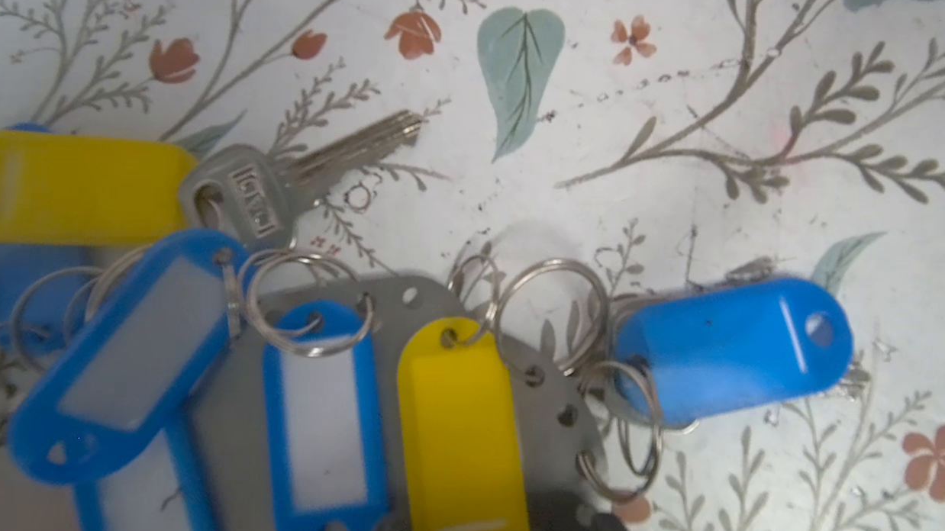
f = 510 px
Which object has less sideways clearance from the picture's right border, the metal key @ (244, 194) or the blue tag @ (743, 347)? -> the blue tag
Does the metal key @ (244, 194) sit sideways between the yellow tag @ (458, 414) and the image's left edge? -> yes
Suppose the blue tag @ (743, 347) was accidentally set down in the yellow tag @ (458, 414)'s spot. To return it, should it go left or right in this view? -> right
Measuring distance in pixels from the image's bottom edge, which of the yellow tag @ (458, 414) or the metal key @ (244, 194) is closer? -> the yellow tag
